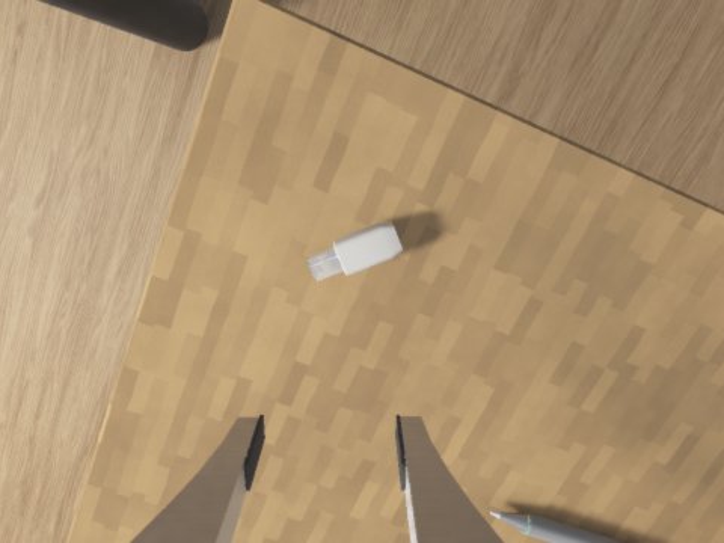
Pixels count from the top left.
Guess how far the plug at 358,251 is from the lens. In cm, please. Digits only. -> 23.7
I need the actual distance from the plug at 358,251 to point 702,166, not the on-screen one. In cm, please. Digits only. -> 102.1
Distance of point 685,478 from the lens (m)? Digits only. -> 0.298
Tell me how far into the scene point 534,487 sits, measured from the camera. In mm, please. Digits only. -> 298
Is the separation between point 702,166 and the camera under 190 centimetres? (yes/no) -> yes
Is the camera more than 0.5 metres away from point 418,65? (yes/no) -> yes
